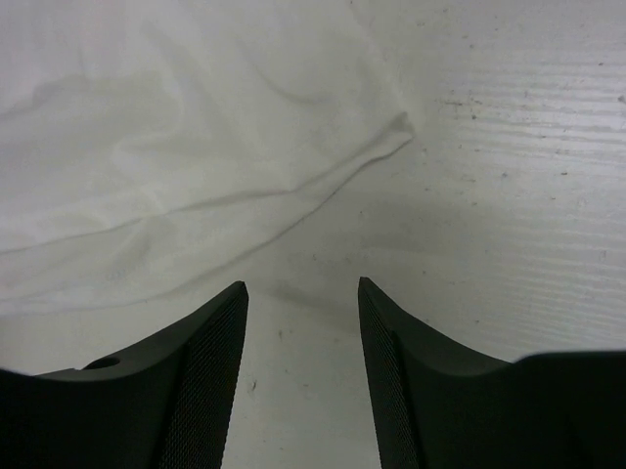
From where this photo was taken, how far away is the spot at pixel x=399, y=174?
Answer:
Its depth is about 0.156 m.
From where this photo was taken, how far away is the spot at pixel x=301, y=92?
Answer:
Its depth is about 0.169 m.
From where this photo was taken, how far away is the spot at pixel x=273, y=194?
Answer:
Its depth is about 0.181 m.
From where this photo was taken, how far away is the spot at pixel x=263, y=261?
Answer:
Its depth is about 0.187 m.
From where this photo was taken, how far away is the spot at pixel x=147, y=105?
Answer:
Its depth is about 0.205 m.
